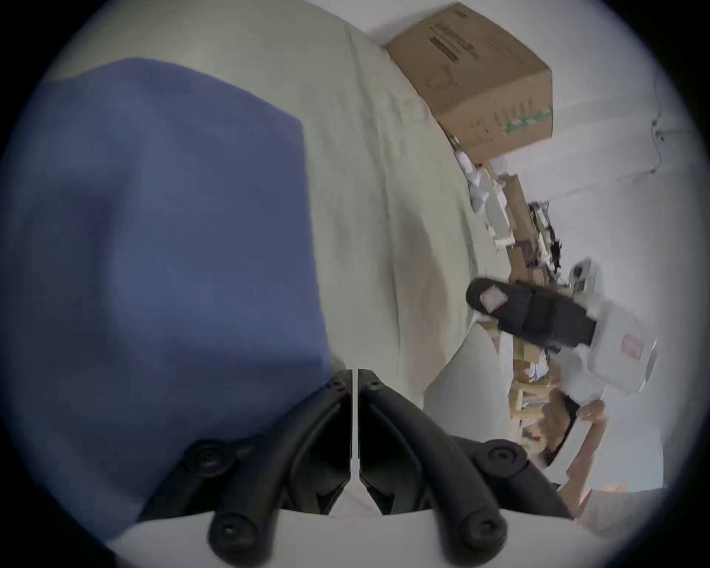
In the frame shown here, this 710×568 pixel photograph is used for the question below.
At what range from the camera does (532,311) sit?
0.414ft

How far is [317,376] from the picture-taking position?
9.8 centimetres

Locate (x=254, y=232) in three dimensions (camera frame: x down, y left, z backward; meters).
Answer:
(-0.025, 0.047, -0.090)

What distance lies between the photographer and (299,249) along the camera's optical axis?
10.5cm

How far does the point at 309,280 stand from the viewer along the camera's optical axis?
4.15 inches

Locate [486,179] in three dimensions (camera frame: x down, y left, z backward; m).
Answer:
(-0.358, -0.448, -0.568)

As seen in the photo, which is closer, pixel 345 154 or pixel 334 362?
pixel 334 362

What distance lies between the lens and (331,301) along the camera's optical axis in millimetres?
115

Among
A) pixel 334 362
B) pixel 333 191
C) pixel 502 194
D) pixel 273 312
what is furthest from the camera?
pixel 502 194

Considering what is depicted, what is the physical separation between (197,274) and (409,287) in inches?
5.82

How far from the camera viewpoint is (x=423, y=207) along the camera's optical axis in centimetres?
22.7

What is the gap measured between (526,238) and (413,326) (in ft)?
5.360

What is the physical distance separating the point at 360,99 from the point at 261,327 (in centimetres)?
27.6

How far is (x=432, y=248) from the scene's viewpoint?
21.5 centimetres

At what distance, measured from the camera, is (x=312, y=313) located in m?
0.103

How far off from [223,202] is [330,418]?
104mm

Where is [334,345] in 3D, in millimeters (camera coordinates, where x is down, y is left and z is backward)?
(33, 11, -111)

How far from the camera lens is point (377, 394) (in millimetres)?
79

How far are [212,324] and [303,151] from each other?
0.388ft

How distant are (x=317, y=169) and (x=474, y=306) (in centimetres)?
16.8

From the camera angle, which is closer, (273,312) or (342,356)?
(273,312)

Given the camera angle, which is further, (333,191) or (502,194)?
(502,194)

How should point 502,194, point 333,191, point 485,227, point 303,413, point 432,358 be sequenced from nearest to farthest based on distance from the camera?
point 303,413 → point 333,191 → point 432,358 → point 485,227 → point 502,194
